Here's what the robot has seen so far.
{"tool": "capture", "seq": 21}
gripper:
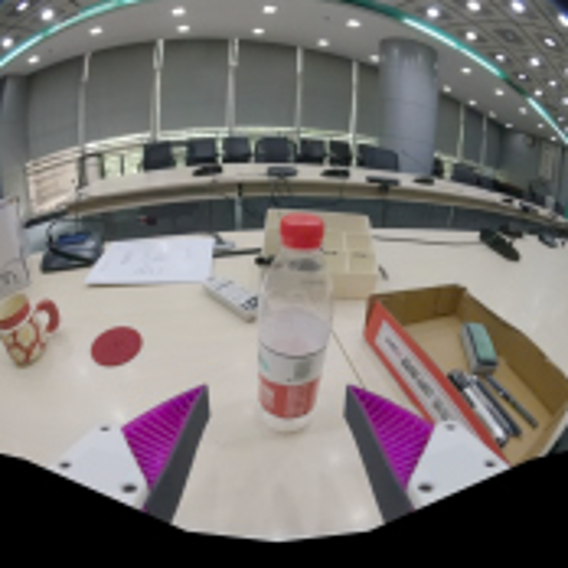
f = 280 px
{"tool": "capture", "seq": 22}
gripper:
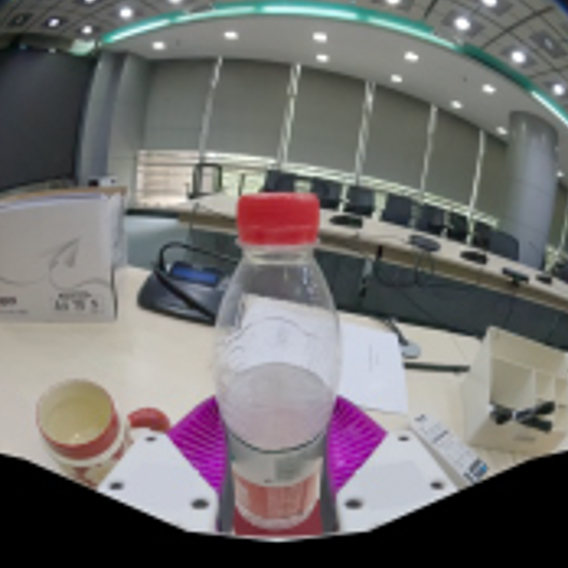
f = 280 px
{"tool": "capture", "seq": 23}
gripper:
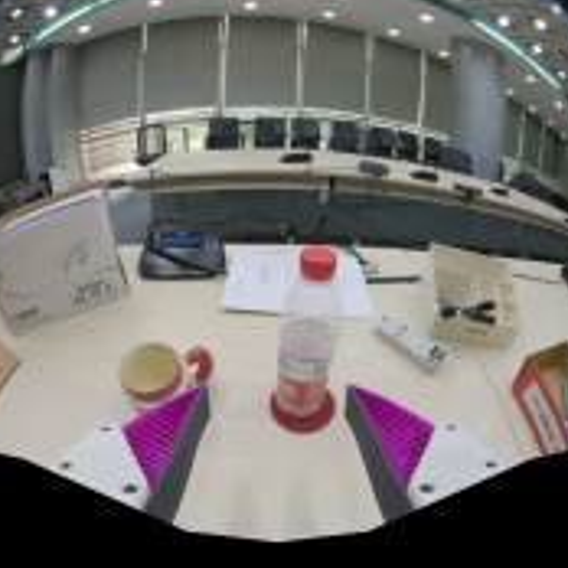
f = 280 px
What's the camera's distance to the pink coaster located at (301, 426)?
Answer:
Depth: 33.9 centimeters.
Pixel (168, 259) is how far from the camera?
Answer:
It's about 60.6 centimeters away.
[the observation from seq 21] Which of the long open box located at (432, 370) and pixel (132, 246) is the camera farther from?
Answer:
Pixel (132, 246).
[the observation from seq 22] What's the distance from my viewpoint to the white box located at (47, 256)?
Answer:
I'd say 33.9 centimeters.
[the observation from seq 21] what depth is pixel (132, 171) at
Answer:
Roughly 413.5 centimeters from the viewpoint.
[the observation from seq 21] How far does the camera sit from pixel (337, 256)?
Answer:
53.3 centimeters from the camera.
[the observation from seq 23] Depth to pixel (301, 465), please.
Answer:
Estimated at 29.3 centimeters.
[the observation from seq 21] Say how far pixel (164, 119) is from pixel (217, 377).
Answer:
Around 506.0 centimeters, point to point.
